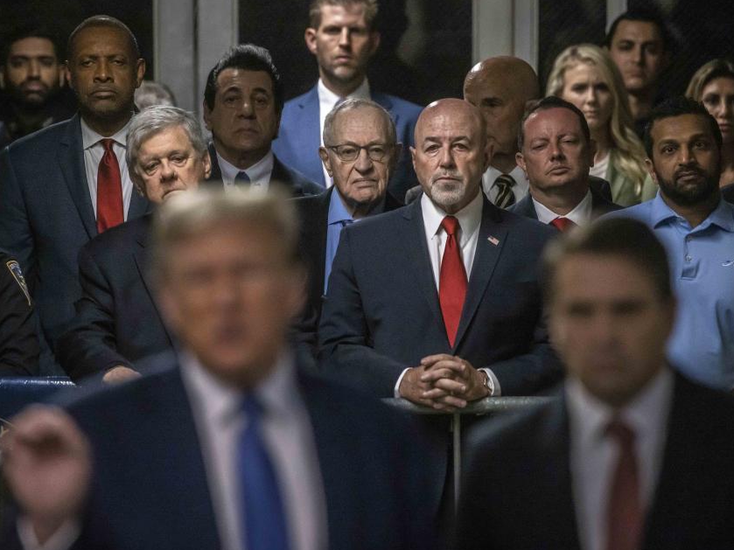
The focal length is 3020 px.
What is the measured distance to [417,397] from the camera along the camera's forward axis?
9453 mm

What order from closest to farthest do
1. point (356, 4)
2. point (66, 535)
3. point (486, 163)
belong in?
point (66, 535)
point (486, 163)
point (356, 4)

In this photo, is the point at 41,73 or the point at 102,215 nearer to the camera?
the point at 102,215

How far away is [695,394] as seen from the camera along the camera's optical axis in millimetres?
5060

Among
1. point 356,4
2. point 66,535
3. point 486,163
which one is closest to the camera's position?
point 66,535

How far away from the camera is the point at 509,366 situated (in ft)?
32.3

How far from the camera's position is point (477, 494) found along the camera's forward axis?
5.14 meters

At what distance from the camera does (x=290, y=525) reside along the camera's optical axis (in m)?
4.83

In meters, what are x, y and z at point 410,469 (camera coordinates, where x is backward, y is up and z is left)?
(-5.20, -0.33, -0.08)

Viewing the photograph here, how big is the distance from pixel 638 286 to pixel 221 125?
8198 millimetres

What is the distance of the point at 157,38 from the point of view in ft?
53.6

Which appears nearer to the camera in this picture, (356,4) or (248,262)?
(248,262)

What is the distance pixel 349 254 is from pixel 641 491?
5.48 meters

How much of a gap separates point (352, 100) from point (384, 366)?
290cm

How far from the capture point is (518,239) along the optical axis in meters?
10.5

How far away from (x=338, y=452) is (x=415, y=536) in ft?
0.86

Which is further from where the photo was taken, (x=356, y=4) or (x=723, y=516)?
(x=356, y=4)

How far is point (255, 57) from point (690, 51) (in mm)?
3238

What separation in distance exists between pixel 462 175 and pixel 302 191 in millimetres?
2400

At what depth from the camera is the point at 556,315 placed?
5.06m

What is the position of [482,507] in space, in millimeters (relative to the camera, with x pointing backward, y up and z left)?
(-5129, -395, -196)

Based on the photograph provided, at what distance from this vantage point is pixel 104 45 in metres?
13.2

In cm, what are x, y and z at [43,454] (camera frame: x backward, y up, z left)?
(-465, -28, 50)
